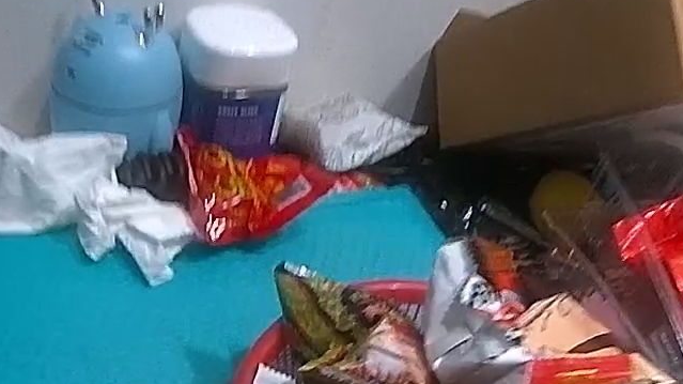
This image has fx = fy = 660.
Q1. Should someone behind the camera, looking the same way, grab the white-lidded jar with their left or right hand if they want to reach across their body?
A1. right

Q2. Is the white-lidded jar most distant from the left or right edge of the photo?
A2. right

